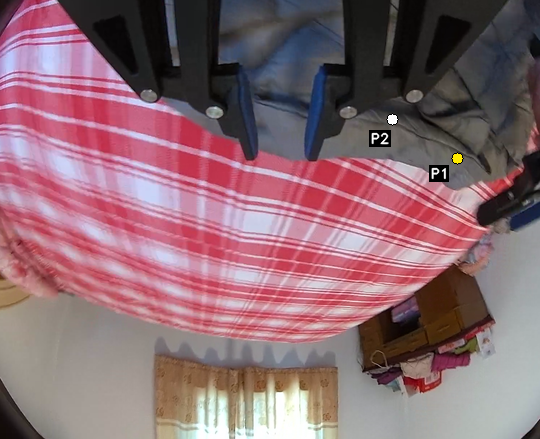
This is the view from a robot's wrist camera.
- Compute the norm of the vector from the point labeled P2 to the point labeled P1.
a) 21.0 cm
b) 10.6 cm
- b) 10.6 cm
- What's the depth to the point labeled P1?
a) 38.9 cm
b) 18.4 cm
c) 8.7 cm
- b) 18.4 cm
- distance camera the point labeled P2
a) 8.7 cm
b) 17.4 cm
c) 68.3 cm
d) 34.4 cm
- b) 17.4 cm
